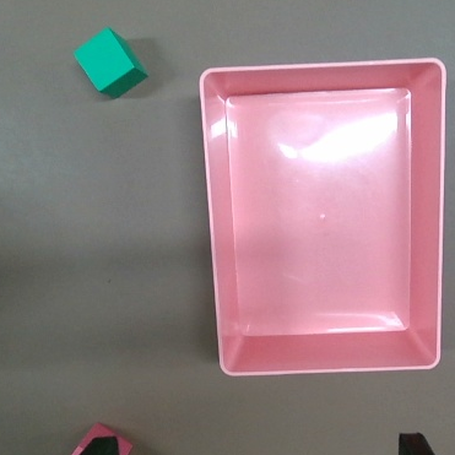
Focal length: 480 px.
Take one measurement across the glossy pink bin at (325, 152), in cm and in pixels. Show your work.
True span ≈ 32.5 cm
Edge pixels: (321, 64), (334, 370)
Span in the image = √((334 − 321)² + (370 − 64)²) = 306 px
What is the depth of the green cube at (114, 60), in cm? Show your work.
True span ≈ 5.4 cm
Edge pixels: (90, 78), (130, 49)
Span in the image = √((130 − 90)² + (78 − 49)²) = 49 px
Distance from the camera = focal length × true span / span in the image = 480 × 5.4 / 49 = 52.9 cm
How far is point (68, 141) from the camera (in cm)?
57.6
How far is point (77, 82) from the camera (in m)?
0.562
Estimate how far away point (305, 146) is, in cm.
57.2
